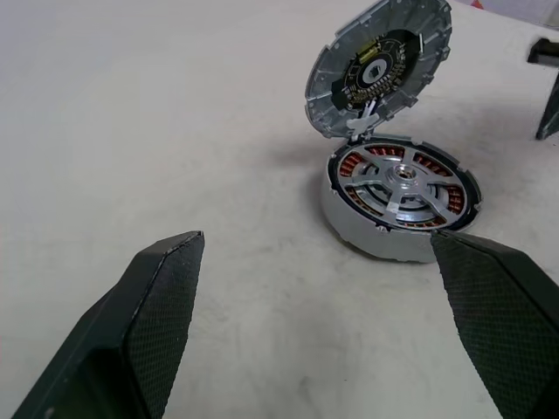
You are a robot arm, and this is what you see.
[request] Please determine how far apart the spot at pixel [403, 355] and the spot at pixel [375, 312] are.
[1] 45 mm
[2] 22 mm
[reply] [2]
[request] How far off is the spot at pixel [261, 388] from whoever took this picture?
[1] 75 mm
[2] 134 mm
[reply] [2]
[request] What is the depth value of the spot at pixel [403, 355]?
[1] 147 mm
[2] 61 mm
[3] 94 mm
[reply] [1]
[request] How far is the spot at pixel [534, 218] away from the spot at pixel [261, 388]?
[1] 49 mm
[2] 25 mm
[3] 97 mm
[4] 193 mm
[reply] [4]
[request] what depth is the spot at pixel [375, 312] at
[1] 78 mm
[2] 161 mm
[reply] [2]
